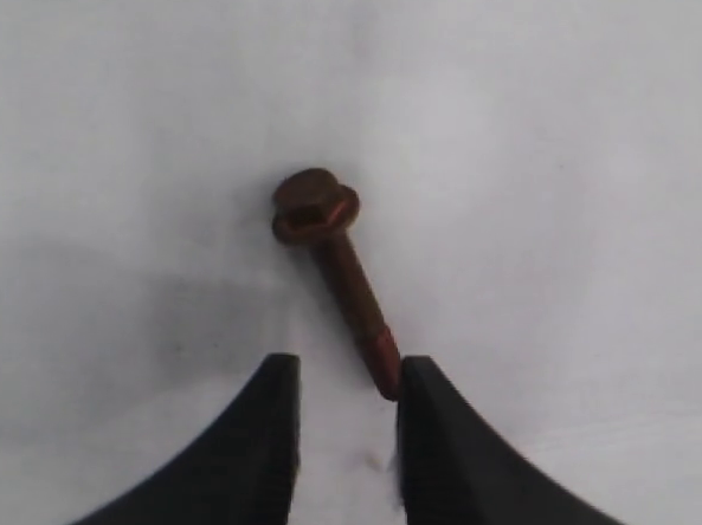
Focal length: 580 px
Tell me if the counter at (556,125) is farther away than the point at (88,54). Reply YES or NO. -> YES.
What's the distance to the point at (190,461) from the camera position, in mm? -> 77 mm.
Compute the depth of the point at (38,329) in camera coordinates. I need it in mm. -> 137 mm.
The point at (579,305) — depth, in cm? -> 18.4 cm.
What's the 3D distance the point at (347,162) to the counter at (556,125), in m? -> 0.056 m.
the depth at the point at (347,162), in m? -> 0.140 m.
